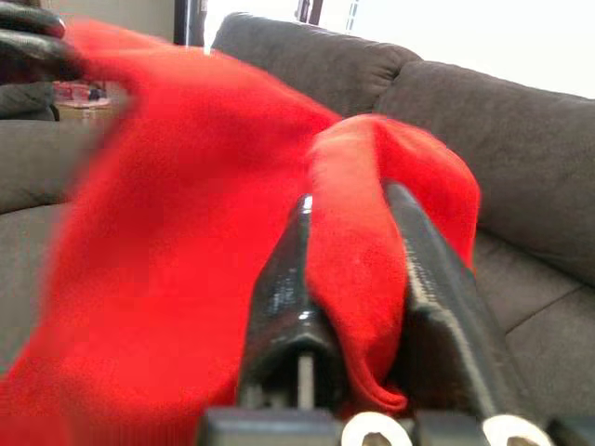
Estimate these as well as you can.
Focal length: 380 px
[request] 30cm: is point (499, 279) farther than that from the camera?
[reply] Yes.
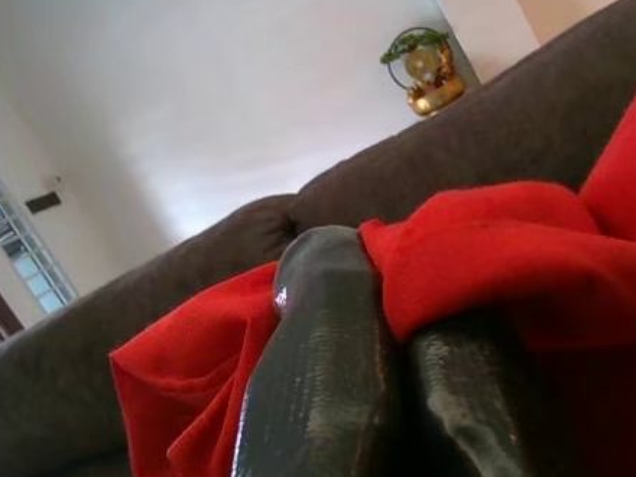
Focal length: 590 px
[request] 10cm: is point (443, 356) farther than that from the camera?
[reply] No.
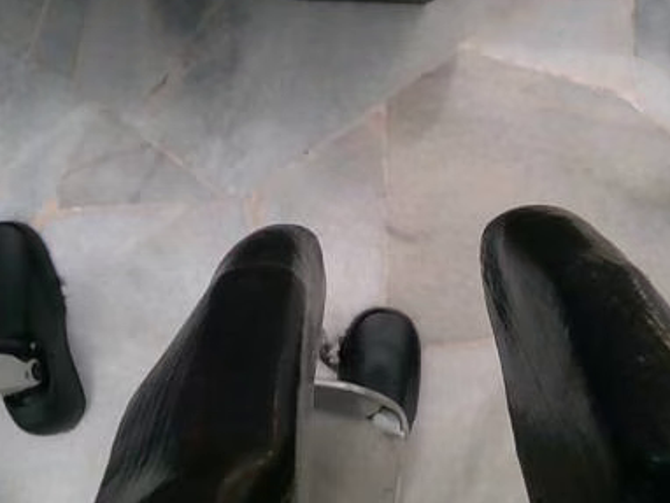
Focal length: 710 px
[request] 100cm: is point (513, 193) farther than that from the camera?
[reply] No.
